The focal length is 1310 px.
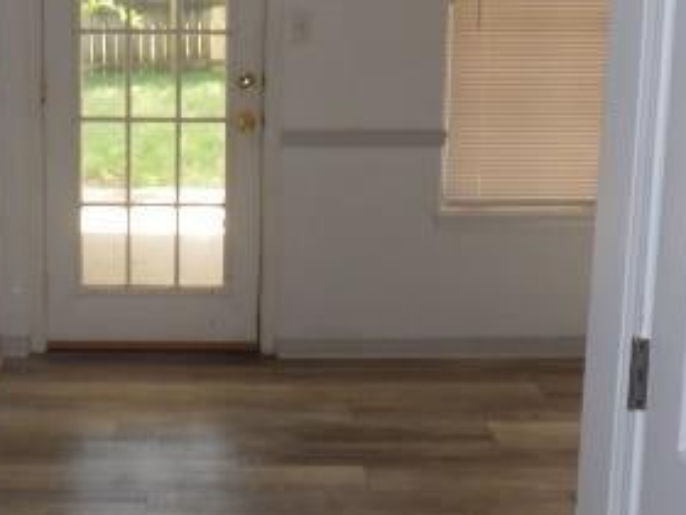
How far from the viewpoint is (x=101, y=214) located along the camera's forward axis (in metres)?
4.94

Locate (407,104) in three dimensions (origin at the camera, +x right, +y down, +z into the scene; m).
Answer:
(0.24, -0.57, 4.93)

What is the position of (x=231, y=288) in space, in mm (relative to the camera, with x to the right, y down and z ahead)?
(-431, 119, 5061)

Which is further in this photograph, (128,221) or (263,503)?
(128,221)

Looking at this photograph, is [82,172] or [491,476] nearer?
[491,476]

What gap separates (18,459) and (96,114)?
1452mm

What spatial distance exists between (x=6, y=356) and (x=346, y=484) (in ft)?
5.36

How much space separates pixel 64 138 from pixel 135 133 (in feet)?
0.88

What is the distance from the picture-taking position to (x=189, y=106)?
16.0 ft

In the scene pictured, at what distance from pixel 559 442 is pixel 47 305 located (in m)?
1.96

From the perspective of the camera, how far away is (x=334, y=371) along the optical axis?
4.97m

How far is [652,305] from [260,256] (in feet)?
11.4

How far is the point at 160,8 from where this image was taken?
4778 mm

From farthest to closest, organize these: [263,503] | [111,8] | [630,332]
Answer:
[111,8] > [263,503] > [630,332]

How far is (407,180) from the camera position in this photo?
5.00 meters

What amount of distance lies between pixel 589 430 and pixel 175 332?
11.2 feet

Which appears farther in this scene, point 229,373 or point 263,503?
point 229,373

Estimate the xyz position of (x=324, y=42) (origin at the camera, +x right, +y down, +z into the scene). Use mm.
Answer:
(-69, -792, 4852)

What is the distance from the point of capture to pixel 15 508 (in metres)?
3.63

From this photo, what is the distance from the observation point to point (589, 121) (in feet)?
16.6

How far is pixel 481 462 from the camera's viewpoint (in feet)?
13.7

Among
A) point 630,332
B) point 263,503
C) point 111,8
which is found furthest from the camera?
point 111,8

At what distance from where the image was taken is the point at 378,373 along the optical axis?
16.3 feet
